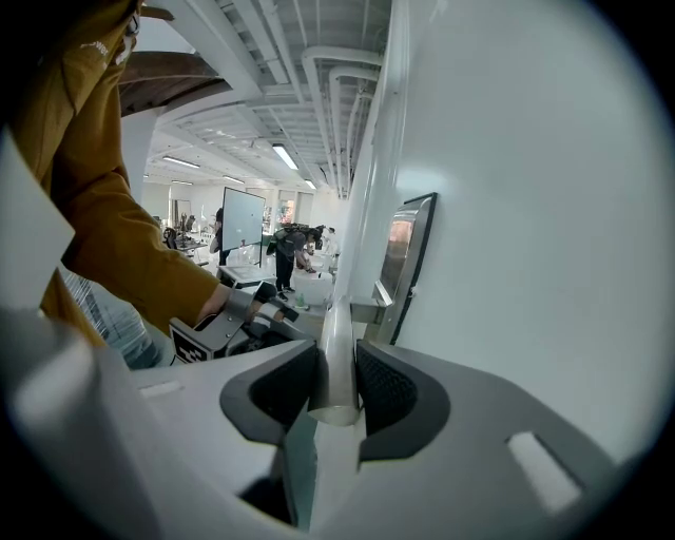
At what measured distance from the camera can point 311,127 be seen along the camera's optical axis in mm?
1862

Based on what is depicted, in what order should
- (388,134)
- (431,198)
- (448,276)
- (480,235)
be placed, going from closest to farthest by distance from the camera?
(480,235), (448,276), (431,198), (388,134)

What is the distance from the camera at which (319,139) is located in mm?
2208

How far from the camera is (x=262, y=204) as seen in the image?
268.9 centimetres

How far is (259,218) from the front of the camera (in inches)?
108.63

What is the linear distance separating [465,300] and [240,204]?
2.734 m

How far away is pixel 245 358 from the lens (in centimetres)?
6.7

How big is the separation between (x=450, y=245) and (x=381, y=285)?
104 millimetres

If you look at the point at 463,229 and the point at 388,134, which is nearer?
the point at 463,229

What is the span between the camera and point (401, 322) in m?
0.132

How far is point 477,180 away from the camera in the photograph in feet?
0.211

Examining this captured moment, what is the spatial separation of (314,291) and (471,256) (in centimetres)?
272.9

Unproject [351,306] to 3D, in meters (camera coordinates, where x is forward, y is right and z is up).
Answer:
(0.142, 0.012, -0.037)

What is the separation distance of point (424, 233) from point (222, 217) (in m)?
2.431

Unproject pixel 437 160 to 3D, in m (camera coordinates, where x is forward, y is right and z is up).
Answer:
(0.108, 0.083, 0.089)

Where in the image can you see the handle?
(338, 316)

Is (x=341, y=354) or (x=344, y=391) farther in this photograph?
(x=341, y=354)

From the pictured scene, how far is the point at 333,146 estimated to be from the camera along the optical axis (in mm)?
1998
